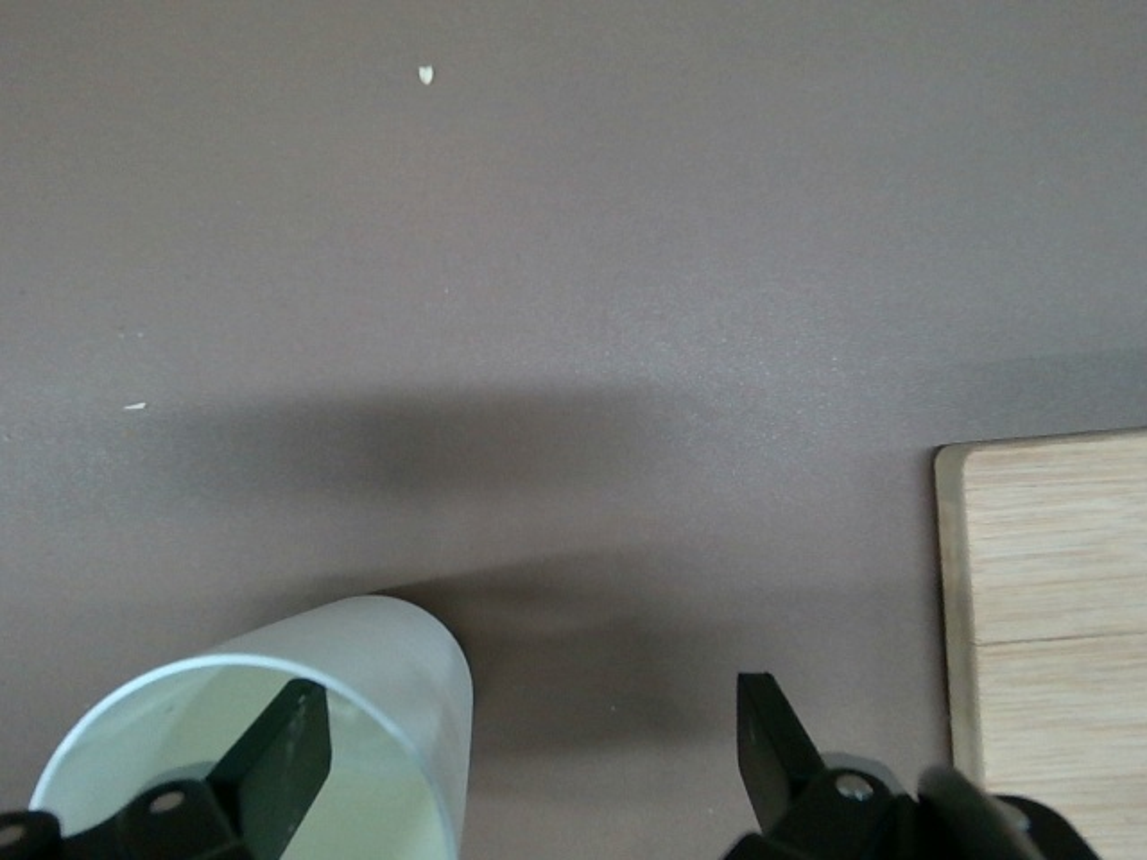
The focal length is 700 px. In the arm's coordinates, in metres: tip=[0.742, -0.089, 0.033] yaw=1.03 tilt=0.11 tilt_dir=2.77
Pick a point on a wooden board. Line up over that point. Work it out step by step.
Wooden board: pixel (1042, 515)
Spot straight below the gripper: (541, 641)
Gap right in the image: about 0.132 m
Gap up in the image: about 0.036 m
Image right, in the arm's axes = (cos(yaw), sin(yaw)) = (cos(1.03), sin(1.03)) = (0.515, 0.857)
Image up, in the arm's axes = (-sin(yaw), cos(yaw)) = (-0.857, 0.515)
Move = gap right * image right + gap up * image up = 0.132 * (0.515, 0.857) + 0.036 * (-0.857, 0.515) = (0.037, 0.132) m
Goal = tip + move = (0.742, -0.089) + (0.037, 0.132) = (0.779, 0.043) m
Distance to move = sqrt(0.037^2 + 0.132^2) = 0.137 m
Lined up before the move (within 0.02 m)? 0.137 >= 0.02, so no
